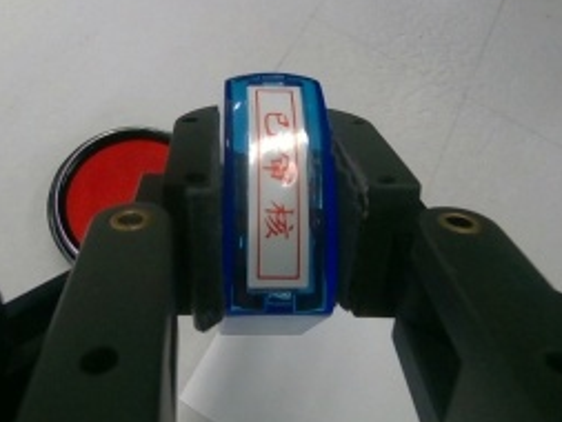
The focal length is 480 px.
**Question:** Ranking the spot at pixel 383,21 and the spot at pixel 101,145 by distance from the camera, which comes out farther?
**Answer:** The spot at pixel 383,21

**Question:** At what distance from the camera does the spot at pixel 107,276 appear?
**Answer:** Around 6.4 centimetres

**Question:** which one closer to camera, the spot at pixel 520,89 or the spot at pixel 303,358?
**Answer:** The spot at pixel 303,358

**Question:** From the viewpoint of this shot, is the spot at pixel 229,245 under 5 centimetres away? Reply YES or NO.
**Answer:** NO

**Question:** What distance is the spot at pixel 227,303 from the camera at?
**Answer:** Around 9.0 centimetres

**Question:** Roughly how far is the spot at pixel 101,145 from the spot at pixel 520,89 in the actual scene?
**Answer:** Around 22.2 centimetres

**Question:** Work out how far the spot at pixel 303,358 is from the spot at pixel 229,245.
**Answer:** Around 11.3 centimetres

